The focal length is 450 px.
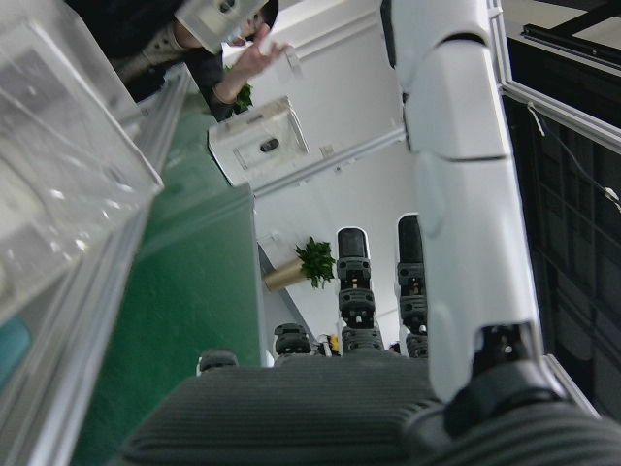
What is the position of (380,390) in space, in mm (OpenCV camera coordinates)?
(13, 30, 87)

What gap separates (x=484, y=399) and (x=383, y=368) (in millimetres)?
29

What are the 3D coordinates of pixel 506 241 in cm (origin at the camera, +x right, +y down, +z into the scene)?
(3.2, 0.1, 7.4)

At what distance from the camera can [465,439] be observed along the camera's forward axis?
67 mm

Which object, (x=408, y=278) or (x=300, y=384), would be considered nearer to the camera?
(x=300, y=384)

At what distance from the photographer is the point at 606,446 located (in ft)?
0.203

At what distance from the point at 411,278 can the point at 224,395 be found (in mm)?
145

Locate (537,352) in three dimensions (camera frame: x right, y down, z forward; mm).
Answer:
(35, 18, 70)

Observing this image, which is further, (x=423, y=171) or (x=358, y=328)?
(x=358, y=328)

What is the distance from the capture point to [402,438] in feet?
0.240

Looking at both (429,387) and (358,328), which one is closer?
(429,387)

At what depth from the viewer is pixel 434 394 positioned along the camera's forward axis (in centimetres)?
8.2

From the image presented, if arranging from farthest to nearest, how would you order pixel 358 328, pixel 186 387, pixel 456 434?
pixel 358 328 > pixel 186 387 > pixel 456 434

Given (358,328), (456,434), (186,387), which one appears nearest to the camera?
(456,434)

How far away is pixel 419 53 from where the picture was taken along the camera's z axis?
8.9cm

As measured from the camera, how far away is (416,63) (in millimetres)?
90

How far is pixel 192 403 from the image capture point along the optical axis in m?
0.086

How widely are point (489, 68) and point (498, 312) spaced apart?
0.045m

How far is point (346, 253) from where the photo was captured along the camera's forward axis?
0.242 m

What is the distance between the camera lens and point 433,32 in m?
0.087

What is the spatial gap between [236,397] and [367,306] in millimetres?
138

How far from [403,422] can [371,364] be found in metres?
0.022
